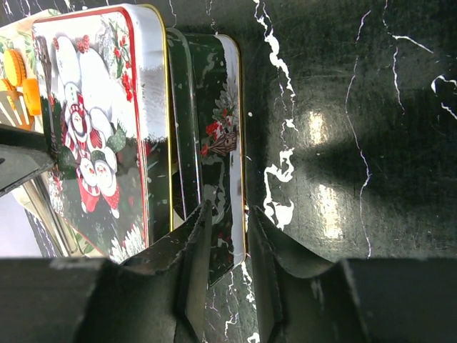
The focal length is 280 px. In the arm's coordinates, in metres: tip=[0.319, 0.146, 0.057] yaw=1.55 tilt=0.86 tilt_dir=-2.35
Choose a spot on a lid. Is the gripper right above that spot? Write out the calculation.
Lid: at (107, 131)
Where the gripper would land: (274, 186)
Offset right in the image ≈ -0.073 m
Offset up in the image ≈ 0.038 m
Image right, in the arm's axes = (cos(yaw), sin(yaw)) = (cos(1.55), sin(1.55)) = (0.021, 1.000)
Image up, in the arm's axes = (-sin(yaw), cos(yaw)) = (-1.000, 0.021)
Move = offset right * image right + offset up * image up = -0.073 * (0.021, 1.000) + 0.038 * (-1.000, 0.021) = (-0.040, -0.072) m
New position = tip + move = (0.319, 0.146) + (-0.040, -0.072) = (0.279, 0.074) m
Length of the move = sqrt((-0.040)^2 + (-0.072)^2) = 0.082 m
Lined up (within 0.02 m)? 0.082 >= 0.02, so no
